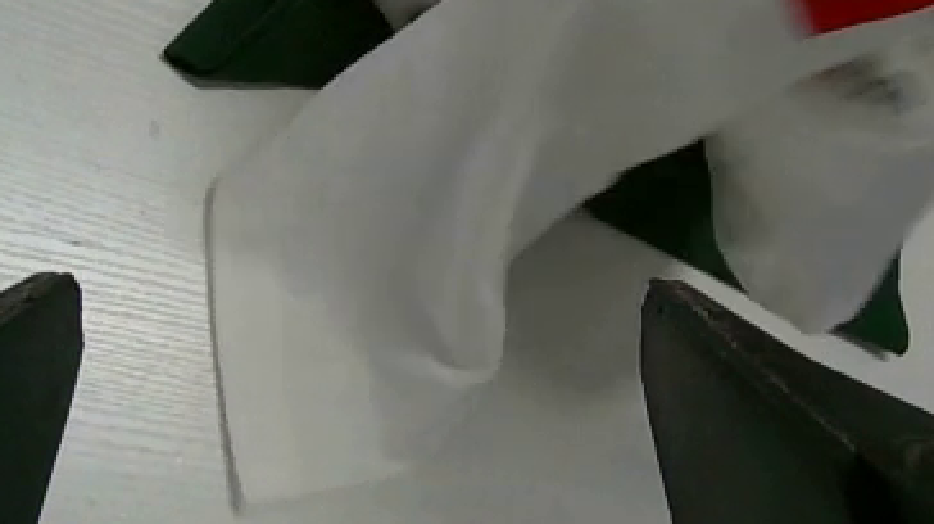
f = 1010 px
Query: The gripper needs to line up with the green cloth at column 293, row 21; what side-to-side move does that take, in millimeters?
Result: Around 35 mm left.
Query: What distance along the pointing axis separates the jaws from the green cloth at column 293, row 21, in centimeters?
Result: Approximately 22.1 cm.
